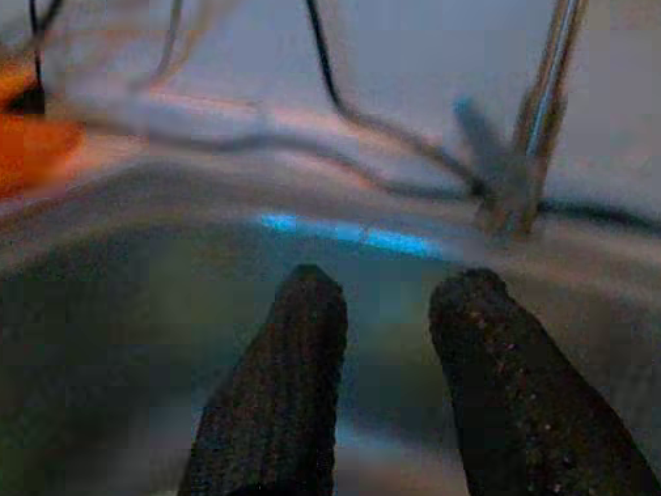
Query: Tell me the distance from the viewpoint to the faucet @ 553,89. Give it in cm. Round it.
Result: 31 cm.
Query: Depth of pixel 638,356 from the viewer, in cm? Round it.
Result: It's 30 cm away.
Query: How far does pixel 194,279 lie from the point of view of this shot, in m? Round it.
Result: It's 0.33 m away.
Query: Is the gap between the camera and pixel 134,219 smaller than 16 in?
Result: yes
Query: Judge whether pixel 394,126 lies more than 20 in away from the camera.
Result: no
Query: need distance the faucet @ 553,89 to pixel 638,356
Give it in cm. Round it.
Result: Around 17 cm.
